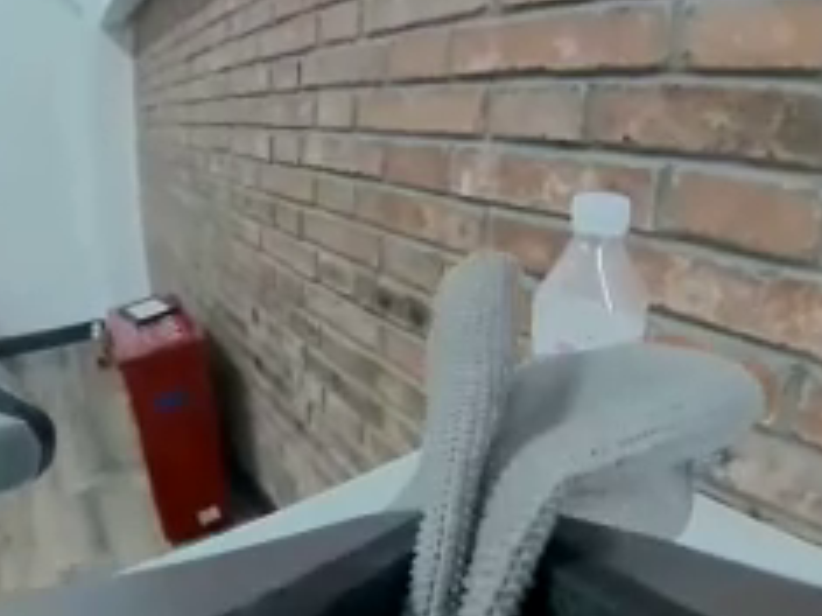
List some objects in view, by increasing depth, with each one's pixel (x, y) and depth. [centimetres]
- clear plastic bottle: [592, 295], 28.0 cm
- red box: [162, 362], 106.7 cm

